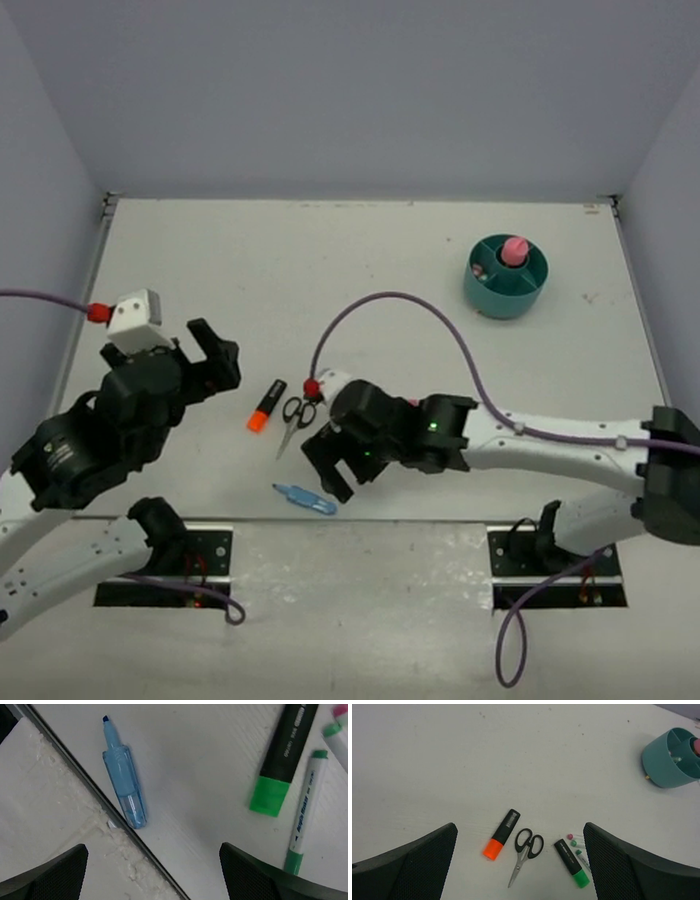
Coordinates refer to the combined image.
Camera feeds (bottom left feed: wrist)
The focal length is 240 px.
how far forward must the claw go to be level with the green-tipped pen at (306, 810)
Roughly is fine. The green-tipped pen at (306, 810): 6 centimeters.
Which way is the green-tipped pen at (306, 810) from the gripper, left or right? Easy: right.
